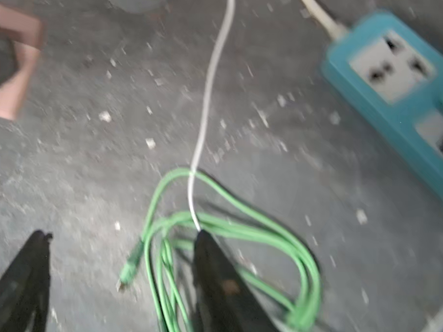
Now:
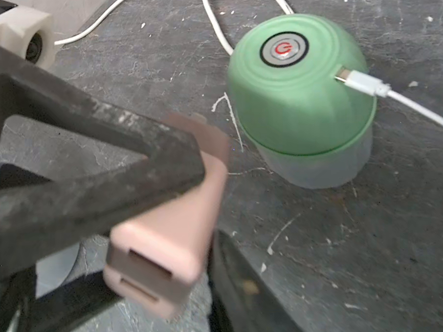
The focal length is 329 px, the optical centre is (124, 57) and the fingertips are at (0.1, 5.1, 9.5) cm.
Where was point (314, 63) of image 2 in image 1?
out of view
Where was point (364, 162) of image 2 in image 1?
out of view
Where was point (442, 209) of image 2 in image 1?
[215, 7]
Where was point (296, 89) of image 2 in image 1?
out of view
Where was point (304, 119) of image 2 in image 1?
out of view
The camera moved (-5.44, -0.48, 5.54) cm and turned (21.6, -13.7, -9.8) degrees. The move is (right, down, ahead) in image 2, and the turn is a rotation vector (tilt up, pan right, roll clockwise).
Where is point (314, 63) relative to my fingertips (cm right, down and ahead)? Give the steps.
In image 1: out of view, so can't triangulate
Depth ~ 19.4 cm
Right of the camera = (x - centre x) * depth / focal length = (314 - 124) * 19.4 / 329 = 11.2 cm
Down from the camera = (y - centre y) * depth / focal length = (63 - 57) * 19.4 / 329 = 0.4 cm
Offset = (right, down, depth) - fingertips = (11.2, 0.4, 19.4) - (0.1, 5.1, 9.5) = (11.1, -4.7, 9.9) cm
Between the fingers? no
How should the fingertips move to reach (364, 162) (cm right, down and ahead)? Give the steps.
In image 1: out of view, so can't triangulate
Depth ~ 24.1 cm
Right of the camera ~ 17.6 cm
Down from the camera ~ 7.2 cm
Offset = (right, down, depth) - fingertips = (17.6, 7.2, 24.1) - (0.1, 5.1, 9.5) = (17.5, 2.1, 14.6) cm
Between the fingers? no
